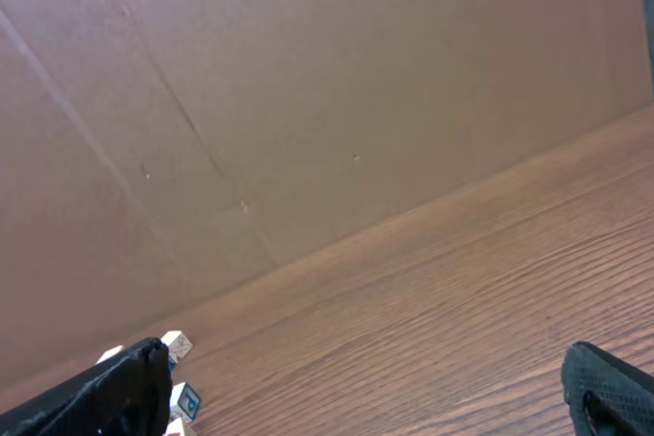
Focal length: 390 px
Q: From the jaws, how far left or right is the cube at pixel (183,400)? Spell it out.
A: left twenty centimetres
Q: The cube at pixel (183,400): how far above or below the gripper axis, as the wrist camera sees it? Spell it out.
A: down twenty-seven centimetres
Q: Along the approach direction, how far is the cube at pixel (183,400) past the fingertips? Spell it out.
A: twenty-one centimetres
